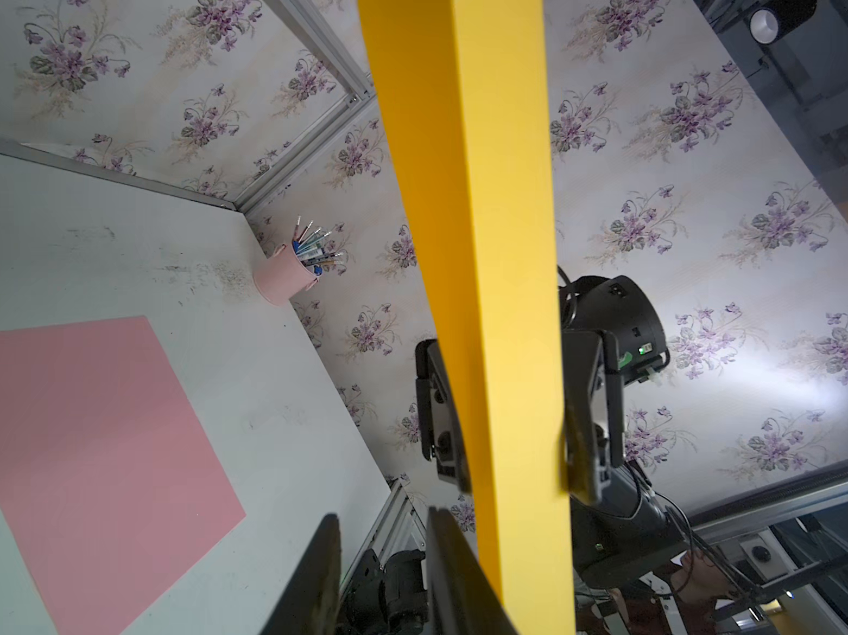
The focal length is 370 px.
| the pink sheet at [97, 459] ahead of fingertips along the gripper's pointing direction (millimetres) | 219 |
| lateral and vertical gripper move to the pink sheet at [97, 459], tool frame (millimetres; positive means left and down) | [308, 208] |
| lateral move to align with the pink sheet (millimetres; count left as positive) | 308 |
